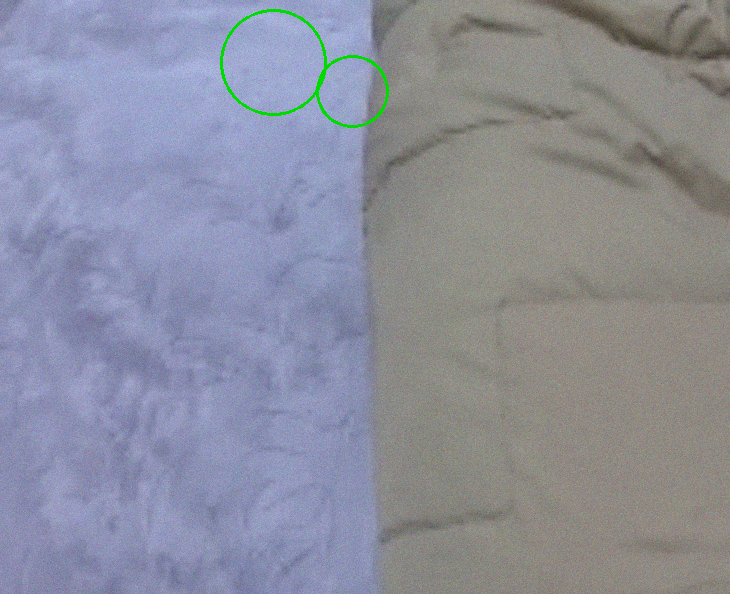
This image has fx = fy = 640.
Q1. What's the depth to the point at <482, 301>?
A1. 175 mm

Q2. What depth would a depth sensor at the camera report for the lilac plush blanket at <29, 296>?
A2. 306 mm

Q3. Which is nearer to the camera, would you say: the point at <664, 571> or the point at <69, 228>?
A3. the point at <664, 571>

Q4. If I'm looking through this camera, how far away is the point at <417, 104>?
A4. 232 mm

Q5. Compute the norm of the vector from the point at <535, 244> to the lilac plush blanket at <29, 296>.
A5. 260 mm

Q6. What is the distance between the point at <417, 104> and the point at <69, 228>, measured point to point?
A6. 203 mm

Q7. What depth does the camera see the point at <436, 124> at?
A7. 219 mm

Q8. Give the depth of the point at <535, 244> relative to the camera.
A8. 177 mm

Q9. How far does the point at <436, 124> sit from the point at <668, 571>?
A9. 161 mm

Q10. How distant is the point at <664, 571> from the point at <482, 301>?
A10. 87 mm

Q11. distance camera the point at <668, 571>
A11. 126 mm

